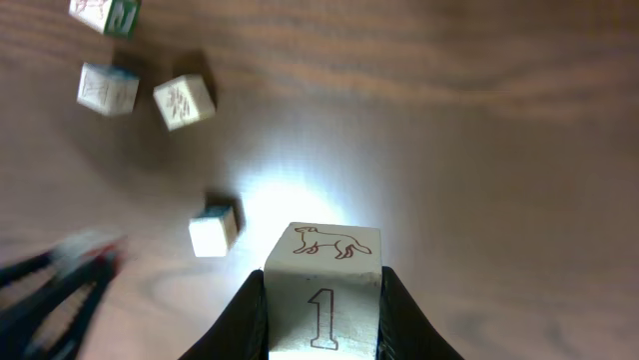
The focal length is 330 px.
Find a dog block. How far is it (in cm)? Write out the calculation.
Position in the image: (322, 268)
Edge pixels: (266, 291), (380, 291)
Span in pixels = 380 - 266 = 114 px
Real span ≈ 2.9 cm
Depth = focal length * real span / span in pixels = 330 * 2.9 / 114 = 8.4 cm
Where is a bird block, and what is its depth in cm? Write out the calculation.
Position in the image: (107, 90)
Edge pixels: (103, 114), (112, 66)
Span in pixels = sqrt((112 - 103)^2 + (114 - 66)^2) = 49 px
Real span ≈ 3.9 cm
Depth = focal length * real span / span in pixels = 330 * 3.9 / 49 = 26.3 cm
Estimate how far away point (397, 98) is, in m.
0.25
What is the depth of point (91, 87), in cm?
26.0
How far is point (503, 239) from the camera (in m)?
0.27
